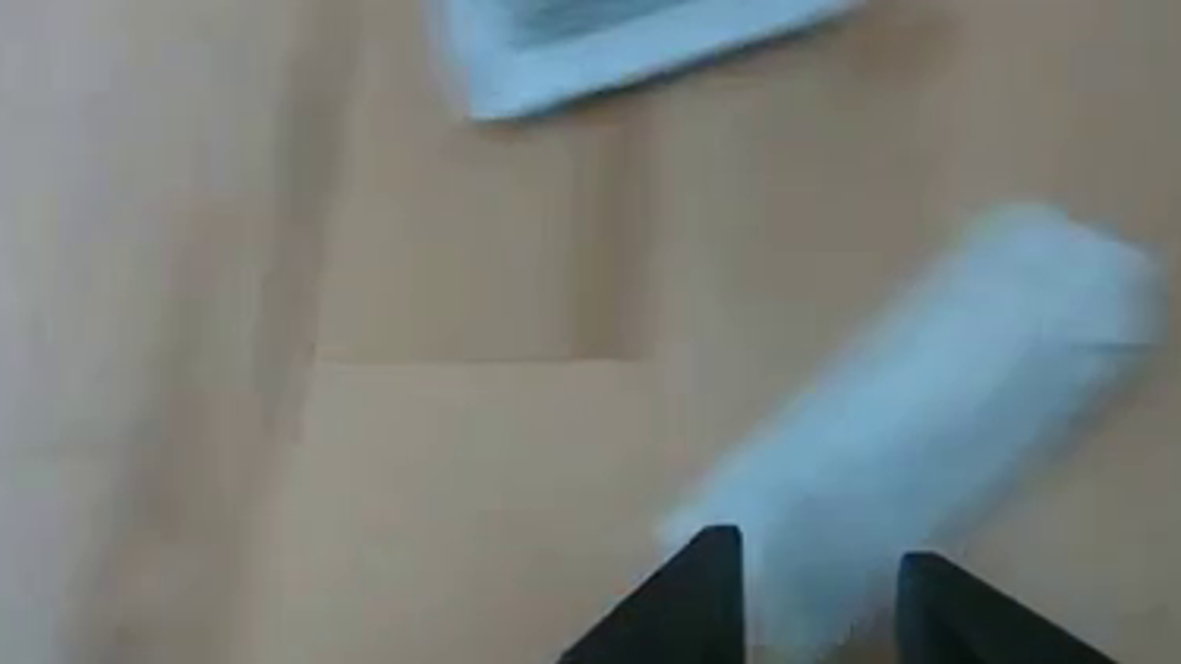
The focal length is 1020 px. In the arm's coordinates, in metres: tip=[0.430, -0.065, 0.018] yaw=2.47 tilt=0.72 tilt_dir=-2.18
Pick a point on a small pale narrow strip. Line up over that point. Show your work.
Small pale narrow strip: pixel (921, 438)
Going straight down, the gripper lands at: (817, 598)
Error right in the picture: about 0.013 m
Error up in the picture: about 0.018 m
Picture right, in the arm's axes = (cos(yaw), sin(yaw)) = (cos(2.47), sin(2.47)) = (-0.783, 0.622)
Picture up, in the arm's axes = (-sin(yaw), cos(yaw)) = (-0.622, -0.783)
Move = error right * picture right + error up * picture up = 0.013 * (-0.783, 0.622) + 0.018 * (-0.622, -0.783) = (-0.021, -0.006) m
Target = tip + move = (0.430, -0.065) + (-0.021, -0.006) = (0.409, -0.071) m
Distance to move = sqrt((-0.021)^2 + (-0.006)^2) = 0.022 m
Lined up to begin with (within 0.02 m)? 0.022 >= 0.02, so no
